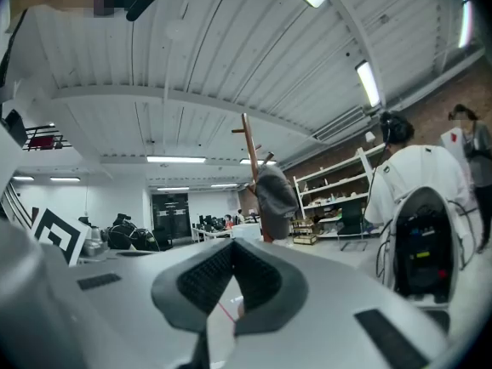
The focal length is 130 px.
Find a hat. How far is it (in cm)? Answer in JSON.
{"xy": [277, 199], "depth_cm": 40.4}
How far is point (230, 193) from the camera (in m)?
5.11
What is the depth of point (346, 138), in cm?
276.9
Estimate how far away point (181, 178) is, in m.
4.53
